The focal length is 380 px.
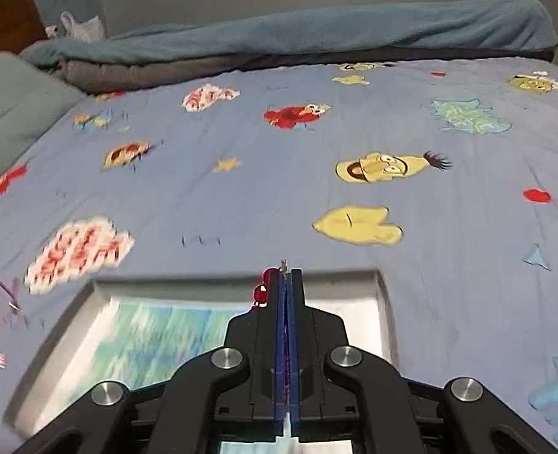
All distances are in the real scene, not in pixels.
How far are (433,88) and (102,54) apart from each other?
1.061 meters

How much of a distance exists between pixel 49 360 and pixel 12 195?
483 millimetres

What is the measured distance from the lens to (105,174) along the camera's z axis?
0.647m

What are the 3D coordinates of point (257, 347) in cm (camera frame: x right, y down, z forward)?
(-0.5, 3.0, 9.0)

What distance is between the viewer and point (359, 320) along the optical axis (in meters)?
0.306

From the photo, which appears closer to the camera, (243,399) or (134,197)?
(243,399)

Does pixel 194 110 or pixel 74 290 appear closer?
pixel 74 290

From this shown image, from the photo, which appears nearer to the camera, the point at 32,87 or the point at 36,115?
the point at 36,115

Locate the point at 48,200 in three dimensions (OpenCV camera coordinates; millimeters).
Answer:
(-417, -40, 598)

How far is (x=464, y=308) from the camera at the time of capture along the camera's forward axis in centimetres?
29.1

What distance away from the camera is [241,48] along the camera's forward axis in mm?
1034

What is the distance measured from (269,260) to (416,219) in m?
0.168

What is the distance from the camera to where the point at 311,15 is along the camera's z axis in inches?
40.09

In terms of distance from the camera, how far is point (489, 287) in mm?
303

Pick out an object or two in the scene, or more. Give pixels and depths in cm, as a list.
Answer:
- rolled blanket (348, 27): 98.6 cm
- bedspread (410, 188): 45.8 cm

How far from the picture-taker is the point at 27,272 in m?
0.434

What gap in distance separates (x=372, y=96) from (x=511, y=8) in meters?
0.603

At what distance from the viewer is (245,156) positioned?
616 millimetres
